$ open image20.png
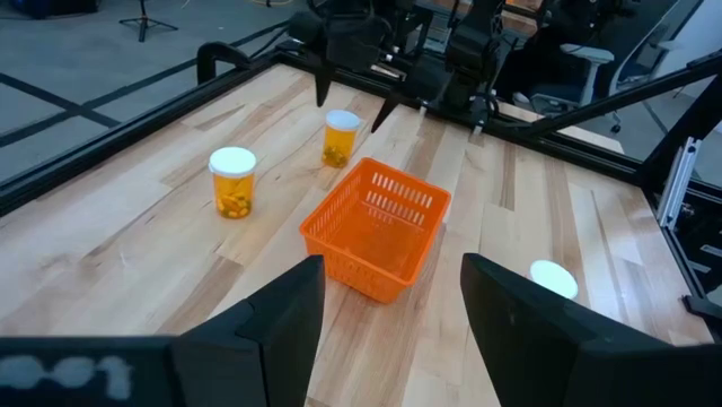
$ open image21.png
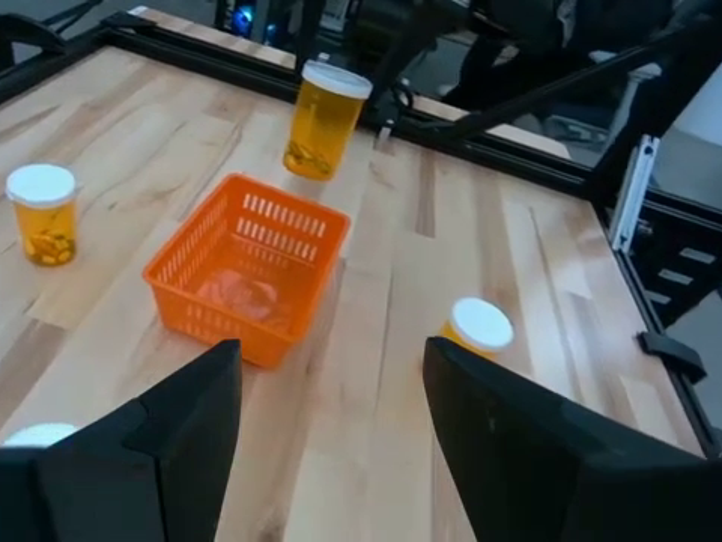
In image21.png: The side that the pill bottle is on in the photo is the left.
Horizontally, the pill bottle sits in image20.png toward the left.
